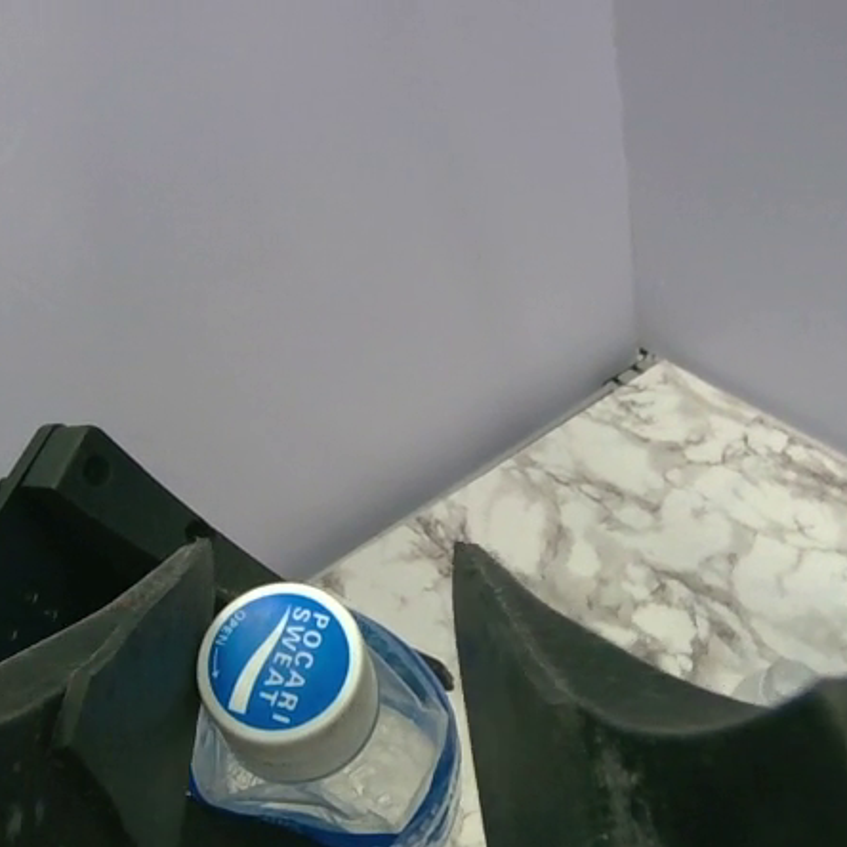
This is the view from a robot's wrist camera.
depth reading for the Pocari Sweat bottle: 0.12 metres
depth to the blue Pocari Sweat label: 0.13 metres
